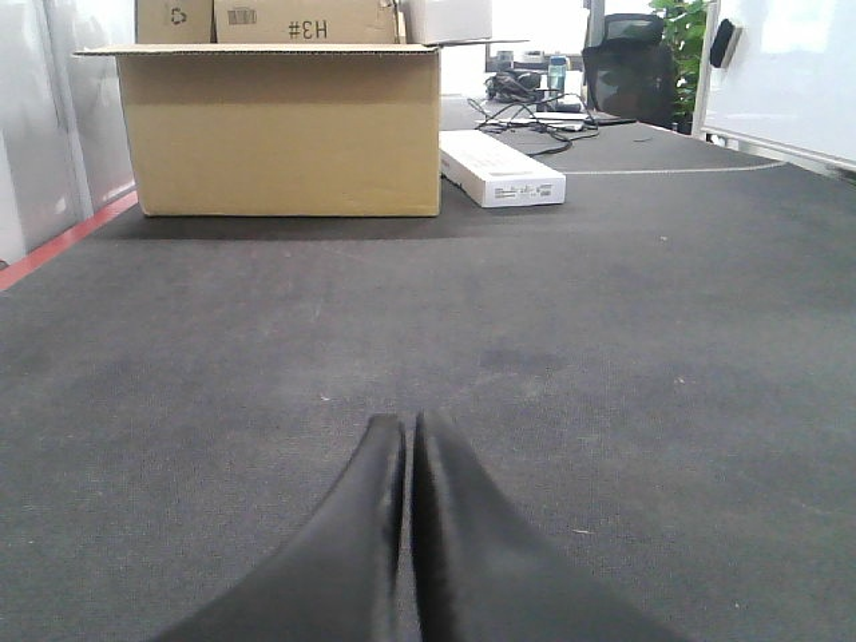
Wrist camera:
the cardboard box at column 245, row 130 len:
44.1 centimeters
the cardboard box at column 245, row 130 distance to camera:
94.5 centimeters
